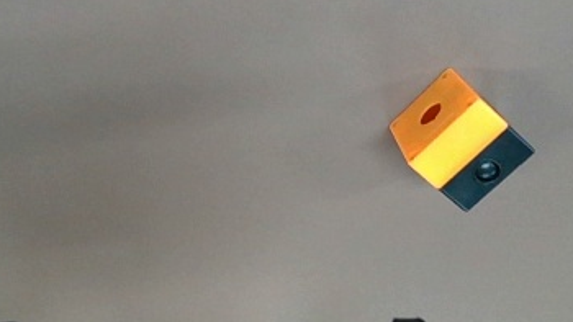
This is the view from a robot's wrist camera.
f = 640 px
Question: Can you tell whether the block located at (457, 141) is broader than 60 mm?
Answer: yes

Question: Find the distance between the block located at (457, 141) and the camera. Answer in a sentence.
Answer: Measured from the camera, the block located at (457, 141) is 462 mm away.

